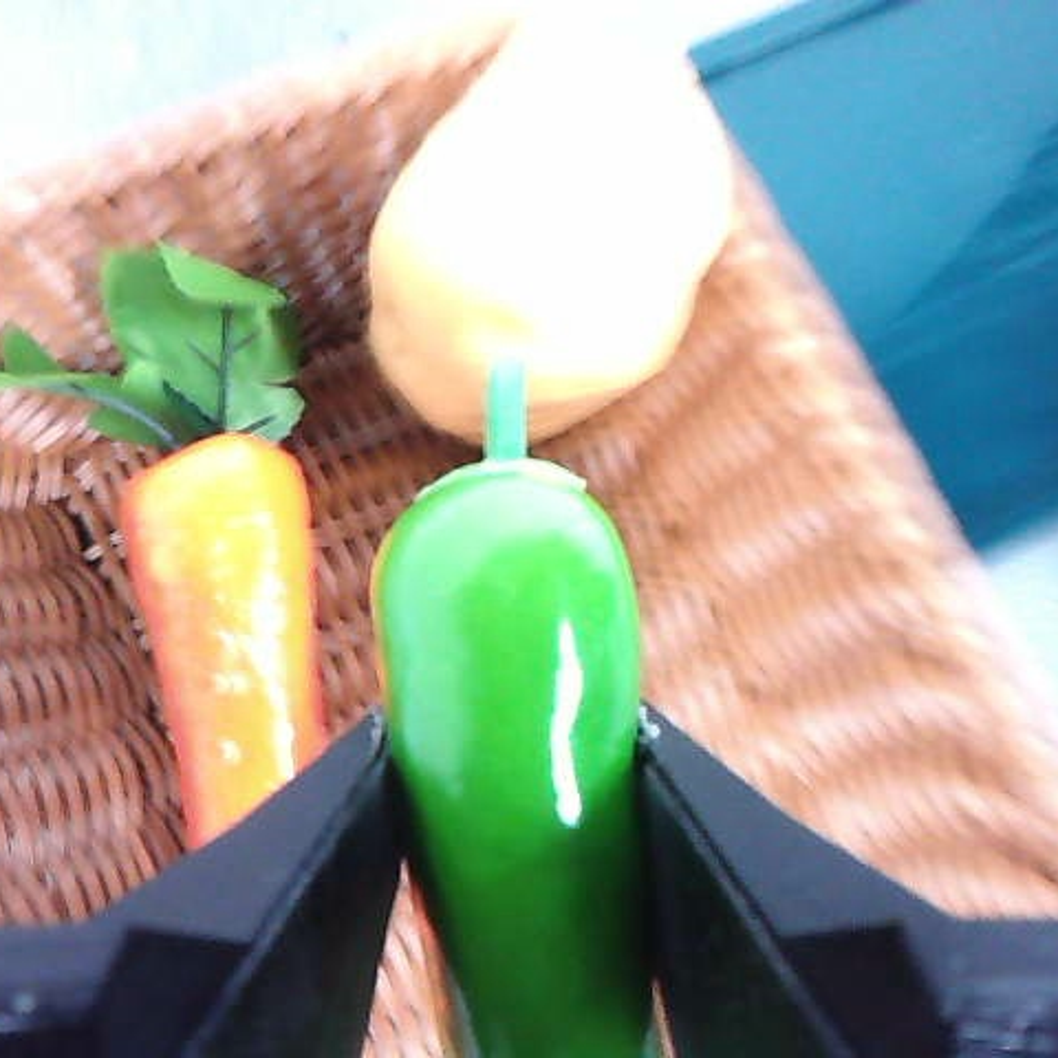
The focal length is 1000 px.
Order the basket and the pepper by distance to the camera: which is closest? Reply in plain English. Looks like the pepper.
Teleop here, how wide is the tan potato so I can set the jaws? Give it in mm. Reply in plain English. It measures about 68 millimeters.
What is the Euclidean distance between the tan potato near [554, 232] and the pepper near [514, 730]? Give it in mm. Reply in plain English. About 119 millimeters.
